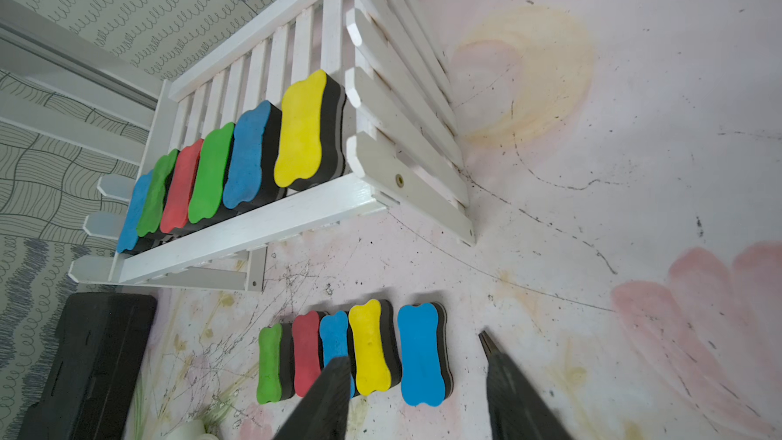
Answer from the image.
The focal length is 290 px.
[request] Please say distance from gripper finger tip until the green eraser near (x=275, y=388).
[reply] 11.0 inches
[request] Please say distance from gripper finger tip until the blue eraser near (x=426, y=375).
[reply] 6.2 inches
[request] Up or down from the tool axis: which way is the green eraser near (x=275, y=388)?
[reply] down
